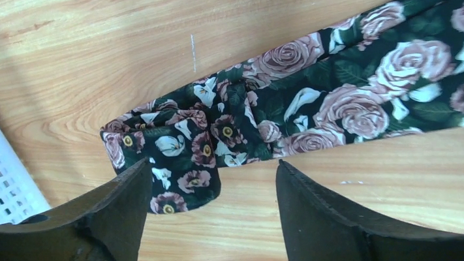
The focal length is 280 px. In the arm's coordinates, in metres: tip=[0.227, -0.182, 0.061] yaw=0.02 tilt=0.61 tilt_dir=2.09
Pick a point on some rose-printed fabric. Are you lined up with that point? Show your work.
Rose-printed fabric: at (381, 78)
Where the gripper would land if it went straight down: (231, 142)
Offset right in the image: about 0.077 m
Offset up in the image: about 0.046 m
Image right, in the arm's axes = (cos(yaw), sin(yaw)) = (cos(0.02), sin(0.02)) = (1.000, 0.020)
Image up, in the arm's axes = (-sin(yaw), cos(yaw)) = (-0.020, 1.000)
Move = offset right * image right + offset up * image up = 0.077 * (1.000, 0.020) + 0.046 * (-0.020, 1.000) = (0.076, 0.048) m
Goal = tip + move = (0.227, -0.182) + (0.076, 0.048) = (0.303, -0.134) m
Distance to move = sqrt(0.076^2 + 0.048^2) = 0.090 m
Lined up (within 0.02 m)? 0.090 >= 0.02, so no
